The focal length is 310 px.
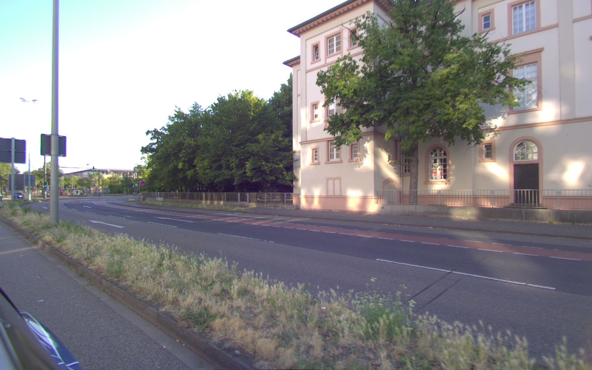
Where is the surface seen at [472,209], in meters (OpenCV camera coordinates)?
(8.63, 1.18, 14.66)

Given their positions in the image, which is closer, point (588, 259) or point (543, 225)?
point (588, 259)

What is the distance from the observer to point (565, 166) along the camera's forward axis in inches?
610

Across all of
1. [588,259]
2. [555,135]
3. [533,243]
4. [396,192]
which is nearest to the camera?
[588,259]

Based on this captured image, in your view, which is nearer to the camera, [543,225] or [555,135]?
[543,225]

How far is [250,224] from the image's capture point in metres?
14.2

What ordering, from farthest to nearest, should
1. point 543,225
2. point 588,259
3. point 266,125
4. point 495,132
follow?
point 266,125 > point 495,132 > point 543,225 > point 588,259

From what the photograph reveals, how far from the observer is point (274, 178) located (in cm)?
2760

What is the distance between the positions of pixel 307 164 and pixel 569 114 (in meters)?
14.5

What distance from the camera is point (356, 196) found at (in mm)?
19022

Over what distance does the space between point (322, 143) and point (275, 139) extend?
312 inches

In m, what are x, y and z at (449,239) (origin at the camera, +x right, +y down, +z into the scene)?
(4.91, 1.68, 9.55)

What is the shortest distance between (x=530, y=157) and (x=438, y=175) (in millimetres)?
4679

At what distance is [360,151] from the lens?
1884 cm

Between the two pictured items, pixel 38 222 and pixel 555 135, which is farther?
pixel 555 135

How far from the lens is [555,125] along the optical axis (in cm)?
1580

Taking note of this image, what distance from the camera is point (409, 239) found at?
9652 mm

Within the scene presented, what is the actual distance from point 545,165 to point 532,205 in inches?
83.7

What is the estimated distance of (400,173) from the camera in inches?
817

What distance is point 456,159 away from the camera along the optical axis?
18.6 m

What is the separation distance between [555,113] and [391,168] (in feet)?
28.2

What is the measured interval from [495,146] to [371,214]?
797 cm

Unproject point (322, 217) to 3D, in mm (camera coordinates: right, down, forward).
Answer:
(1794, 1852, 17633)
